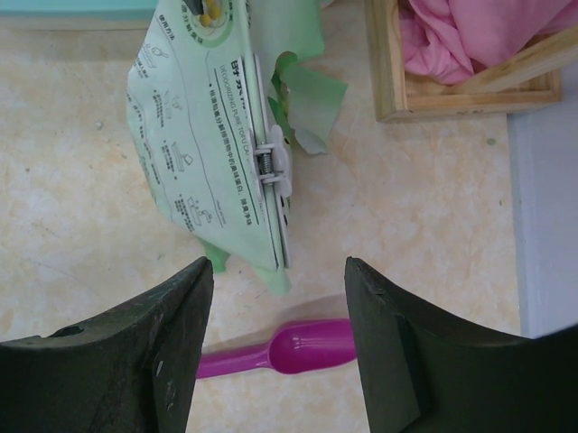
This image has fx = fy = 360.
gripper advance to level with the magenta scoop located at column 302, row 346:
3in
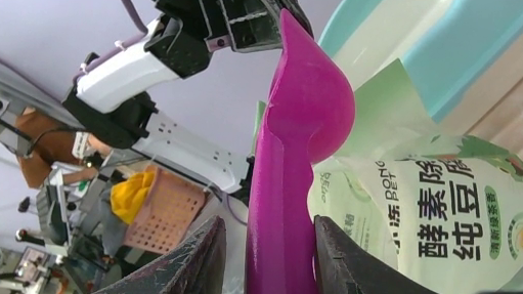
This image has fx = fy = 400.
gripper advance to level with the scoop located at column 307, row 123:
2in
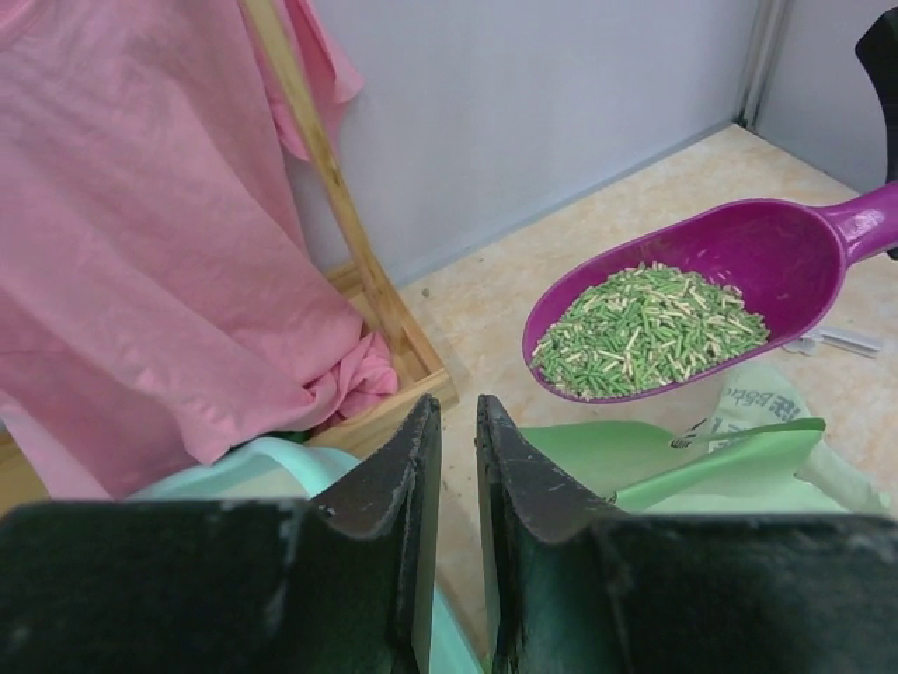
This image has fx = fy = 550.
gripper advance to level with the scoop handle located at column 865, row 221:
3in
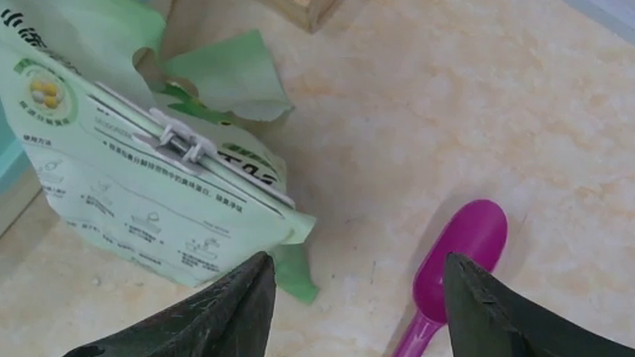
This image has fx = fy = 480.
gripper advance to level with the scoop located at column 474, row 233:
7in
